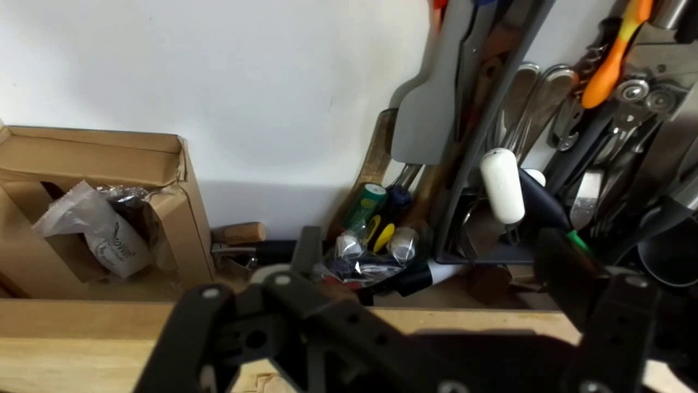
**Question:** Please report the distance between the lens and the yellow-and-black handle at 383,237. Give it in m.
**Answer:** 0.444 m.

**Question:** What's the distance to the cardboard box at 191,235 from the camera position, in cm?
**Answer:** 40.9 cm.

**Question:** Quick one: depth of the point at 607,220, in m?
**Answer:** 0.437 m.

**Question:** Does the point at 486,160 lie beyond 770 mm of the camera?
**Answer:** No.

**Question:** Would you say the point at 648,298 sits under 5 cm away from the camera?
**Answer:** No.

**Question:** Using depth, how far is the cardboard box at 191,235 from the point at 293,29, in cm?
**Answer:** 23.3 cm.

